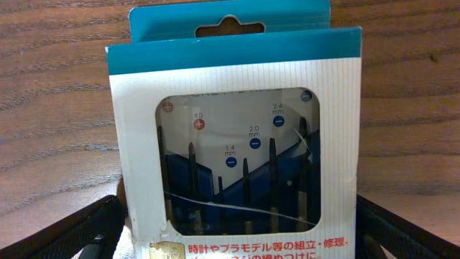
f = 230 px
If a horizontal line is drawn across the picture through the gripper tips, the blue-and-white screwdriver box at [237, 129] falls above it.
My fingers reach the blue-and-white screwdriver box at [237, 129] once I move 0.3 cm to the right, 3.9 cm up and 0.2 cm back.
